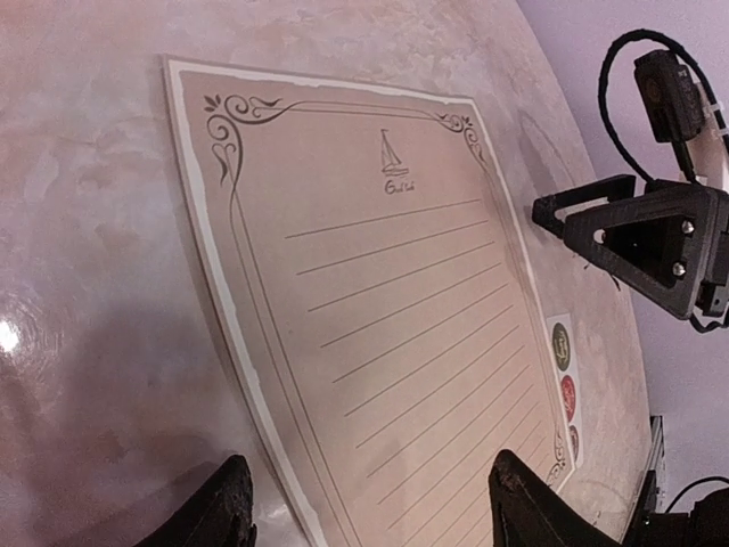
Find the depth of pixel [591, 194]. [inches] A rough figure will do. 9
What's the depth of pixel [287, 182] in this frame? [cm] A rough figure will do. 13
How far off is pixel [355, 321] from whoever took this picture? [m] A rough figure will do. 0.14
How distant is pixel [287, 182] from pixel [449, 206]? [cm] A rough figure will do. 9
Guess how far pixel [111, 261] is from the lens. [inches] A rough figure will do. 4
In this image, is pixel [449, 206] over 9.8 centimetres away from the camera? Yes.
